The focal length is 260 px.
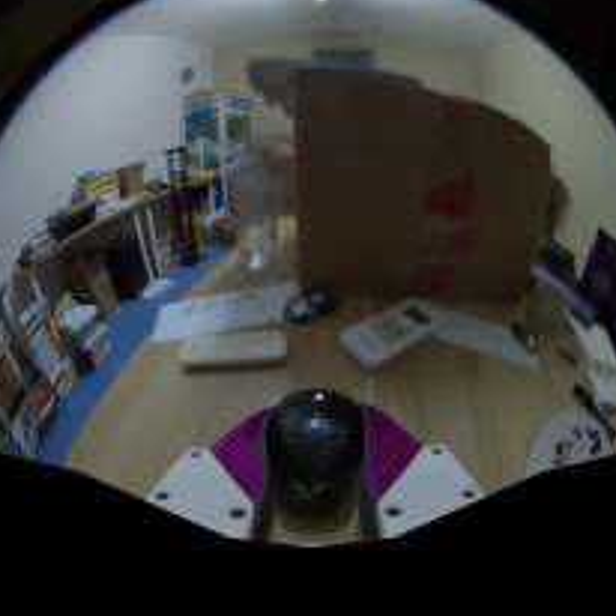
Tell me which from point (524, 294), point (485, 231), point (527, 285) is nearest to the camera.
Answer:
point (485, 231)

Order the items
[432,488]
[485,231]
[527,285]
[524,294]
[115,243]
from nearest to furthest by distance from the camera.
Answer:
[432,488], [485,231], [527,285], [524,294], [115,243]

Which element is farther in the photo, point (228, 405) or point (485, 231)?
point (485, 231)

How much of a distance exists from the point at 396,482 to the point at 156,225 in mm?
2864

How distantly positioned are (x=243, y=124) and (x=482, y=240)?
3765mm

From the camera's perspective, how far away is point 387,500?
2.61 inches

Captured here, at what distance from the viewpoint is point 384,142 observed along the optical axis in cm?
25.3

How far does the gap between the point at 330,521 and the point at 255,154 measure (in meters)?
0.470

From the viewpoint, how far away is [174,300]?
180.5 centimetres

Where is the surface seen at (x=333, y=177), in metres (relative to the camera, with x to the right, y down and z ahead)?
(0.030, -0.156, 0.286)

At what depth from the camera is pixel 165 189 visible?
2.014 metres

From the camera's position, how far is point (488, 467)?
0.486ft

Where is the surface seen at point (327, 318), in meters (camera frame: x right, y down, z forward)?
(0.025, 0.013, 0.340)

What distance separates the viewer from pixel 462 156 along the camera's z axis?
247mm

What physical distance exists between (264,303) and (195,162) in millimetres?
3209

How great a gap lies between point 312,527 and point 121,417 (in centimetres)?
21.1

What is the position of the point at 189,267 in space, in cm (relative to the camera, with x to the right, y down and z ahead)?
(-112.6, -38.7, 229.9)

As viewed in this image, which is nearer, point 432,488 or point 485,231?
point 432,488

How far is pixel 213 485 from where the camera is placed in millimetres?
73

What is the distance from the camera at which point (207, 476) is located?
7.8 cm

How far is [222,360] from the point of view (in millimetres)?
261

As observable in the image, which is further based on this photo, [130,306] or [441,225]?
[130,306]

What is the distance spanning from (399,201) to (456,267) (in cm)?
13.6
